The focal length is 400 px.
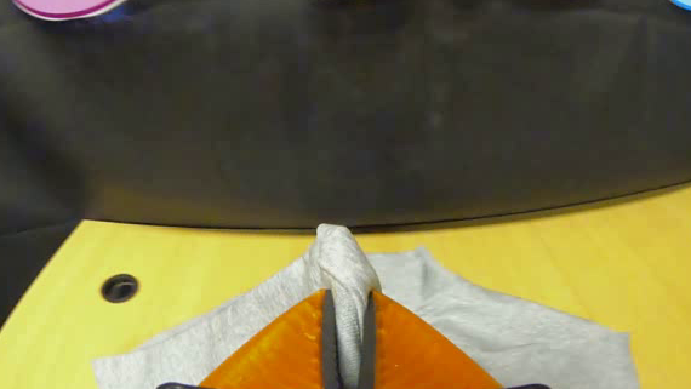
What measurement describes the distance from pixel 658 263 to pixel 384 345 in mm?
483

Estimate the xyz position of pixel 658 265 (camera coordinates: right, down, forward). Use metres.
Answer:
(0.401, 0.131, 0.379)

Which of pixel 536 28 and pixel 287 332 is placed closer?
pixel 287 332

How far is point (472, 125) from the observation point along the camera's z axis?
406 mm

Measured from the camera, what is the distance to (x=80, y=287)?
39.7 centimetres

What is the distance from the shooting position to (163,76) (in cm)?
35.6

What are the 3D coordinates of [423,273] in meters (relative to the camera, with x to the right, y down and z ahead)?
(0.085, 0.101, 0.416)

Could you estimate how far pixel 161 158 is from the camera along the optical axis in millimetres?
422

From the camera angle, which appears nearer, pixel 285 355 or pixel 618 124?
pixel 285 355

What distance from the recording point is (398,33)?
0.345 meters

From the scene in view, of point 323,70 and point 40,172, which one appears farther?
point 40,172

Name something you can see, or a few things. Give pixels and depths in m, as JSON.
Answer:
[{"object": "grey garment", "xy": [526, 345], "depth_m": 0.328}]

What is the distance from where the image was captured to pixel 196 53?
1.128ft

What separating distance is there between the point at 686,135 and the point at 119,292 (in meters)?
0.834

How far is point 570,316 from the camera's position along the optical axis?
342 mm

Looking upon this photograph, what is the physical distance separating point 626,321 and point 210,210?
519 mm

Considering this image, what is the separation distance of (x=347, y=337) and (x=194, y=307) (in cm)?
32.9

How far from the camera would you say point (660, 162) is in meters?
0.462
